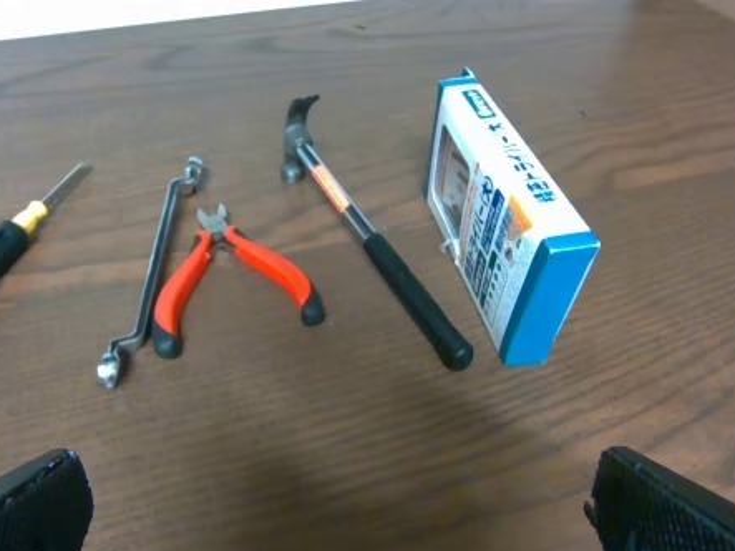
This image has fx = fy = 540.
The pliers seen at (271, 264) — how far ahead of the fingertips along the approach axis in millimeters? 193mm
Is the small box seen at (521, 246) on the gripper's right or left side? right
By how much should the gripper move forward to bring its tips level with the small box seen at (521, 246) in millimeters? 134mm
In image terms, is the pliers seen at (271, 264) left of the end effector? yep
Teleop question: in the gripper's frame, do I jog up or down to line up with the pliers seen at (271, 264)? down
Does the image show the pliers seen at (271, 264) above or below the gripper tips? above
